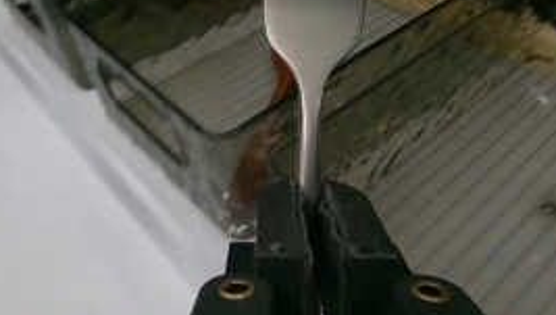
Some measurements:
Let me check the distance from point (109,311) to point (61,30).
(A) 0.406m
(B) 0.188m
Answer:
(B) 0.188m
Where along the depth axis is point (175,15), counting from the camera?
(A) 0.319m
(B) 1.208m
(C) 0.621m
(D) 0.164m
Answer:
(A) 0.319m
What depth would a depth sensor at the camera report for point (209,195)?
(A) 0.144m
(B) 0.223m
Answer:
(B) 0.223m
